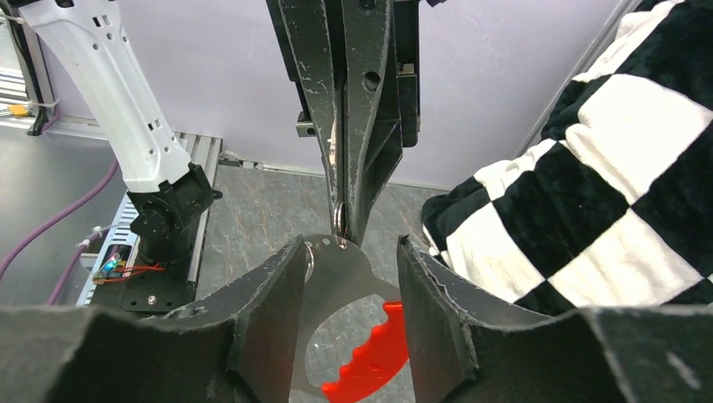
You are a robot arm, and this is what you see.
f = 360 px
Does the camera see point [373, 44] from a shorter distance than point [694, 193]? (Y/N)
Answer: Y
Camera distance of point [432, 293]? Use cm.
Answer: 8.7
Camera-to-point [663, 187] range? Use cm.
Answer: 44.8
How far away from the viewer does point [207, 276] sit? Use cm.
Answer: 51.5
